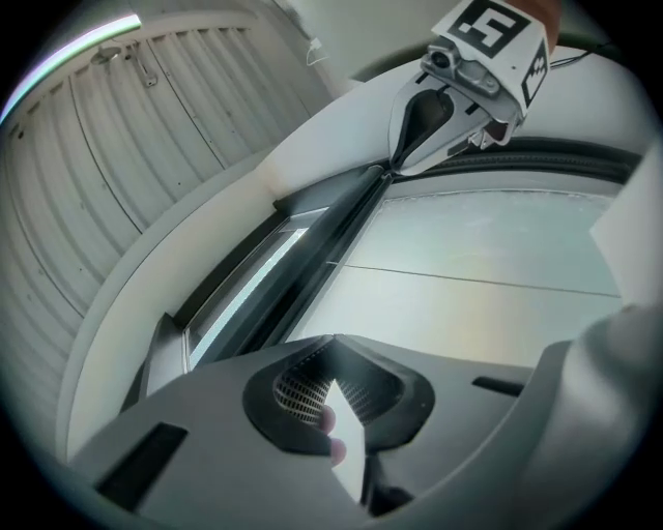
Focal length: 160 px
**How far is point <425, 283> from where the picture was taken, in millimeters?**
214 millimeters, roughly.

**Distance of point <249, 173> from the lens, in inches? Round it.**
Depth: 32 inches.

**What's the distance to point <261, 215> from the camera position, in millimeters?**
Point <261, 215> sits about 904 millimeters away.

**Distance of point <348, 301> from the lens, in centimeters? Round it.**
That's 26 centimeters.

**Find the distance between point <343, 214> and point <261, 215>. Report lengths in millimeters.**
I'd say 785 millimeters.

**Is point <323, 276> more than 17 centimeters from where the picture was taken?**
yep

